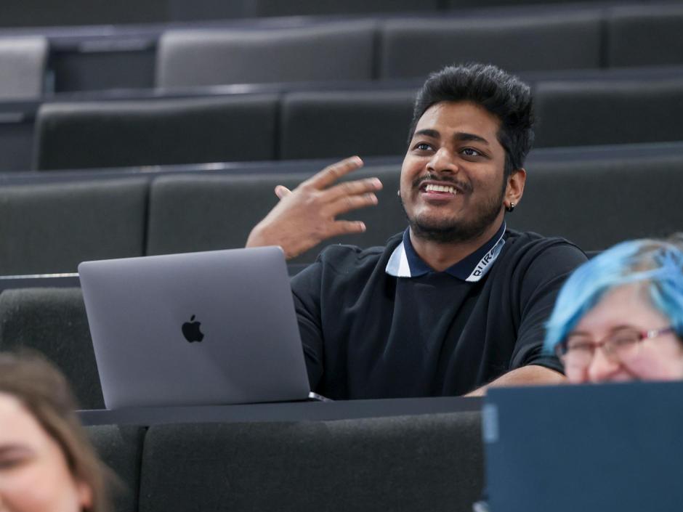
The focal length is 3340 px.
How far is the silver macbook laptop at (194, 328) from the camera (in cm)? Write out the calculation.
Edge pixels: (89, 330), (299, 330)
Physical span ≈ 29.7 cm
Span in pixels = 299 - 89 = 210 px
Distance = focal length * physical span / span in pixels = 3340 * 29.7 / 210 = 472.4 cm
